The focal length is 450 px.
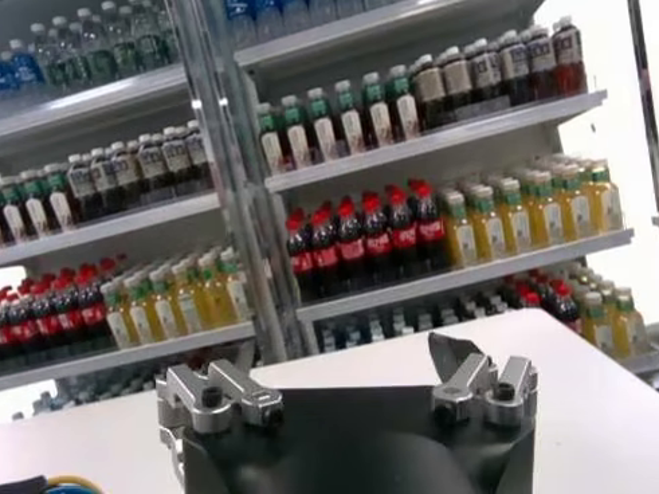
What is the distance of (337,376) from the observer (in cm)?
58.3

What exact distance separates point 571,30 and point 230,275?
41.97 inches

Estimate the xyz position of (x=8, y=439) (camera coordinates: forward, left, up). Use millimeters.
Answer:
(649, 472, -283)

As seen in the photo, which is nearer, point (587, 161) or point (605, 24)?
point (587, 161)

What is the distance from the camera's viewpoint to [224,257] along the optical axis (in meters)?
1.212

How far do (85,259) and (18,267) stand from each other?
0.348m

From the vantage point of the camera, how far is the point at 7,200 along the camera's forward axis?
1266 millimetres

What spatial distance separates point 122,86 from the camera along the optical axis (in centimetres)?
118.4

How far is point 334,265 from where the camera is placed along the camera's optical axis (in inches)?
46.66

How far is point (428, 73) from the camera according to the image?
1135 mm

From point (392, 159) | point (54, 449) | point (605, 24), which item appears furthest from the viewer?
point (605, 24)

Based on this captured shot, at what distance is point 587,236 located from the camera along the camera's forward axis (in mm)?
1119

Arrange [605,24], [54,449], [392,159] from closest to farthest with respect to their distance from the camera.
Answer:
[54,449] → [392,159] → [605,24]

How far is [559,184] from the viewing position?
1121 millimetres

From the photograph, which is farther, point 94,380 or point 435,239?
point 94,380

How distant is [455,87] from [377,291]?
0.558 m

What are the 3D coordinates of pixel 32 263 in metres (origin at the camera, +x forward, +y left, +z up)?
(1.584, 1.059, -0.060)

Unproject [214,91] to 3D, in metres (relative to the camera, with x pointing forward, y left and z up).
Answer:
(1.038, 0.268, 0.360)

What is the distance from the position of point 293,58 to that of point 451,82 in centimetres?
43.0

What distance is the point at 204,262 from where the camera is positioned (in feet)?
3.993

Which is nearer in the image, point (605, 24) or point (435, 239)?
point (435, 239)

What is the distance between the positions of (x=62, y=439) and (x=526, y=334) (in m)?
0.634

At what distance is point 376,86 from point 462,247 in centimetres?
47.2
